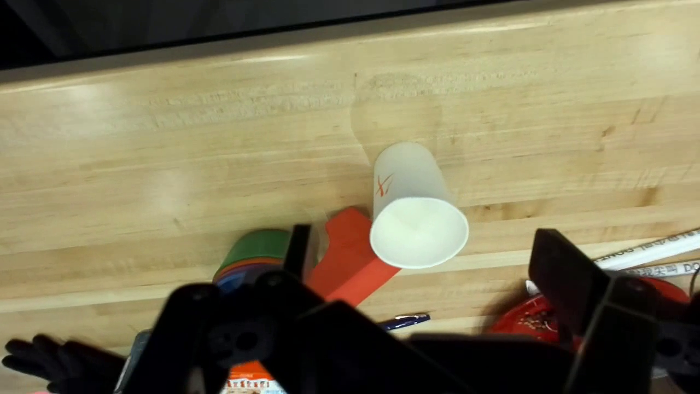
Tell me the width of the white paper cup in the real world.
6.5 cm
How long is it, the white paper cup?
10.5 cm
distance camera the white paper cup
33.9 cm
